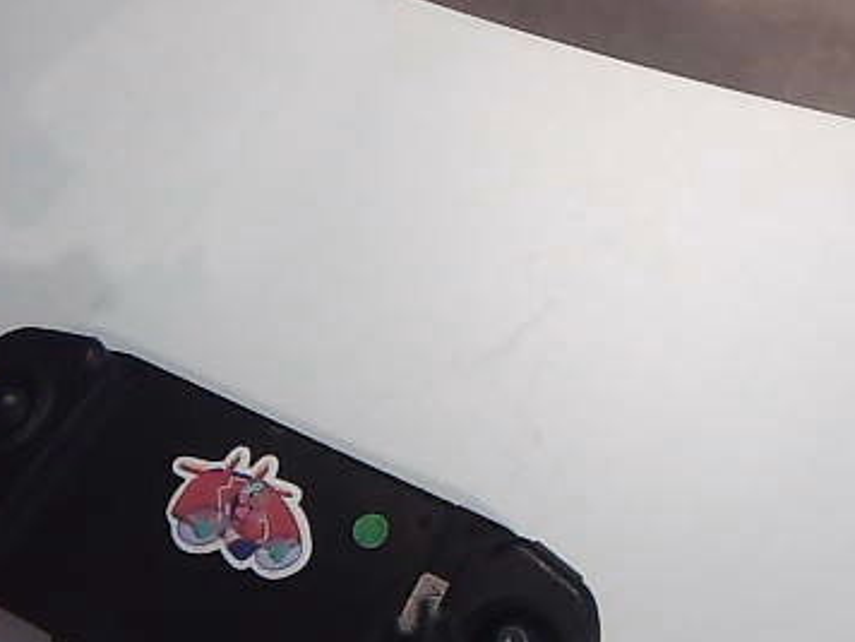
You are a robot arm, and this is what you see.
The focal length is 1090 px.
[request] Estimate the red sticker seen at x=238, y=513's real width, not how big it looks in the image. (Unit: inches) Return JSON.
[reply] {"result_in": 1.5}
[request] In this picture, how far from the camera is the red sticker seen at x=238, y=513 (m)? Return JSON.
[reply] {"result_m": 0.307}
